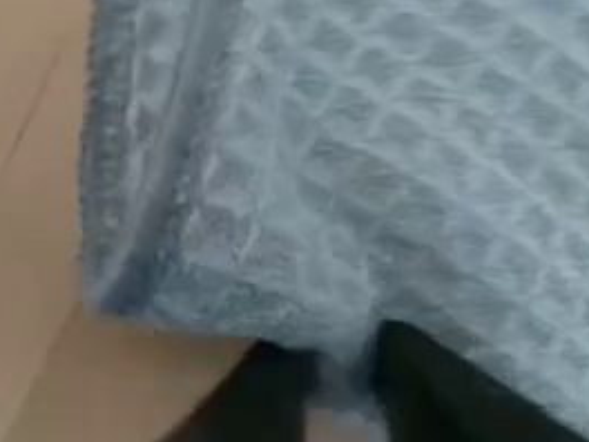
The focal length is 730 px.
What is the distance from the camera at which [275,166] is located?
0.104 m

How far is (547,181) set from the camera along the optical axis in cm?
11.0

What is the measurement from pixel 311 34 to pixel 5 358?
65 mm

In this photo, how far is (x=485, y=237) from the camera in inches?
4.24

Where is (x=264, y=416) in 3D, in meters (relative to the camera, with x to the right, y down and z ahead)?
(-0.004, 0.022, 0.083)

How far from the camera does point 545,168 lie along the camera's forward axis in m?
0.110

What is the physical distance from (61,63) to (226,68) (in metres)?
0.023

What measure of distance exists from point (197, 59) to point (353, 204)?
3.0 cm

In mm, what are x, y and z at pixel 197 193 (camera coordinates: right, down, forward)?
(-14, -4, 101)

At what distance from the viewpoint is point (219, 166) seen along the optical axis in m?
0.102

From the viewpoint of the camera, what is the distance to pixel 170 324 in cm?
10.2

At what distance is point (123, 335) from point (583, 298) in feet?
0.229

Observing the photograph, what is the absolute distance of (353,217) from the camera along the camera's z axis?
0.351ft

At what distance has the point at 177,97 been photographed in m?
0.101

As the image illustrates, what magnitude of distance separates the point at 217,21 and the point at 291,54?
1.1 centimetres

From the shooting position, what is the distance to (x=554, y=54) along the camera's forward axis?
108 millimetres

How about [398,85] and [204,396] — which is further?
[398,85]

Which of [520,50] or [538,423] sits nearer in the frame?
[538,423]

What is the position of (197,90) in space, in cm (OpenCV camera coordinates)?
(-1.4, -1.8, 10.1)

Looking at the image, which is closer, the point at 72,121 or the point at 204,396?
the point at 204,396
